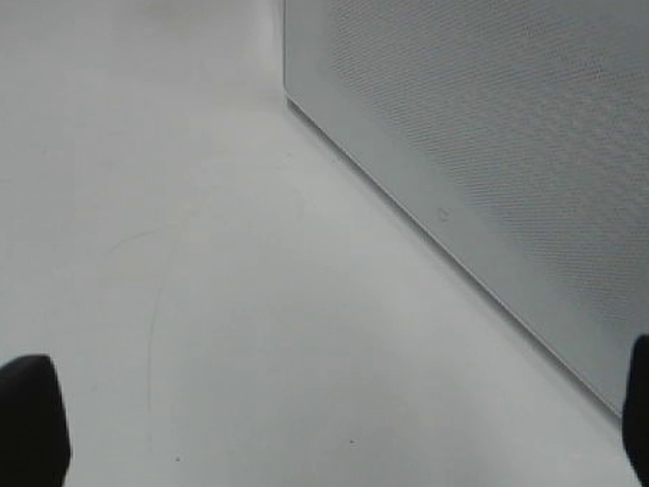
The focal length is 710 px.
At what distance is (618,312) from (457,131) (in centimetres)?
12.5

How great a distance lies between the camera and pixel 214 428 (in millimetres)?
380

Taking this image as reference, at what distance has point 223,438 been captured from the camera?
1.235ft

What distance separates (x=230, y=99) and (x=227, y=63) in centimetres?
4.5

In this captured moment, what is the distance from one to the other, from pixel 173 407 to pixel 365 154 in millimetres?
206

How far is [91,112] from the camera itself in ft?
1.742

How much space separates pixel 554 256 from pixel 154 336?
227 millimetres

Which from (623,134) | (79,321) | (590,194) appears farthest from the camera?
(79,321)

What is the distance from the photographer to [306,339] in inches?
16.36

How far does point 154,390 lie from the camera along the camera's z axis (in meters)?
0.392

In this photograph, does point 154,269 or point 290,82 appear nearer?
point 154,269

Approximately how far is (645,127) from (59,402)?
0.805ft

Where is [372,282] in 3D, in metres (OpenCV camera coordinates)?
(0.030, 0.024, 0.443)

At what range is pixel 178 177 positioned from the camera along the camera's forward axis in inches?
19.38

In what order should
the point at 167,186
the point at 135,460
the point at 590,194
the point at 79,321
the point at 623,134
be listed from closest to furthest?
the point at 623,134, the point at 590,194, the point at 135,460, the point at 79,321, the point at 167,186

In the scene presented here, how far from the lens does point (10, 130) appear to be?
516 mm

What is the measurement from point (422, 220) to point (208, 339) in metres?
0.154

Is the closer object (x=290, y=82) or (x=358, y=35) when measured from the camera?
(x=358, y=35)

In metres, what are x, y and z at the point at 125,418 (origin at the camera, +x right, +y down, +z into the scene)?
(-0.105, 0.092, 0.381)

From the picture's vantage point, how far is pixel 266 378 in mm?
399

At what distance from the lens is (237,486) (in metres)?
0.361

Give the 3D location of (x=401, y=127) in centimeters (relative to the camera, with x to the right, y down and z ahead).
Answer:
(4.7, -7.1, 42.7)

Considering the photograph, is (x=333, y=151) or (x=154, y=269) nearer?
(x=154, y=269)
